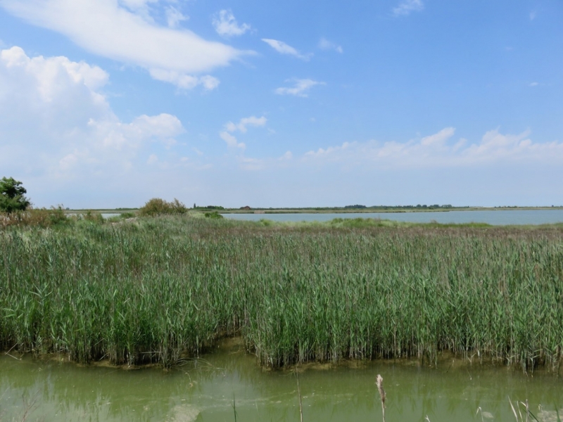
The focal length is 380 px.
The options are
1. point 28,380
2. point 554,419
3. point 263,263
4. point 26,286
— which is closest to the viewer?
point 554,419

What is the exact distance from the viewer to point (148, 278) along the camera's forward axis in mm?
5863

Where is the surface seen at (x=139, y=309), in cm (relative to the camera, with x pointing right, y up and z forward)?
(-171, -119, 459)

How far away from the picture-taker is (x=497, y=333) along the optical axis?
14.5ft

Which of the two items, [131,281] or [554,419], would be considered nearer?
[554,419]

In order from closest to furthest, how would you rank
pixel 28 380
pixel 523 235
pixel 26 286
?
pixel 28 380 < pixel 26 286 < pixel 523 235

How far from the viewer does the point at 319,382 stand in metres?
4.03

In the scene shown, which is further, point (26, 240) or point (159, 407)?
point (26, 240)

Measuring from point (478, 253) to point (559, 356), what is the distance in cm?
383

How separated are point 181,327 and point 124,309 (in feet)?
2.62

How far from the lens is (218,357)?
4.74 m

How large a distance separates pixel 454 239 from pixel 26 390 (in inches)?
393

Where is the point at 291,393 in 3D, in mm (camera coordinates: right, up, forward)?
(94, -1816, 3781)

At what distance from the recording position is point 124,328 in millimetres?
4422

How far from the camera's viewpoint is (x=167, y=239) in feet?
33.5

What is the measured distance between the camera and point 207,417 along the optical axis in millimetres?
3344

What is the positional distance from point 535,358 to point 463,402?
1.37 meters

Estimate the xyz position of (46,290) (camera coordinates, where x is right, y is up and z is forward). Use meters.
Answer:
(-3.50, -1.18, 5.65)

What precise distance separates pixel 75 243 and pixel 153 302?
4.14 metres

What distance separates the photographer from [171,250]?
8.84 m

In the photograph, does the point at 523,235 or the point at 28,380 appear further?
the point at 523,235

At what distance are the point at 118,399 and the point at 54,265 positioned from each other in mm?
3890

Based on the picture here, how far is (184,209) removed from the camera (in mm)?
28672
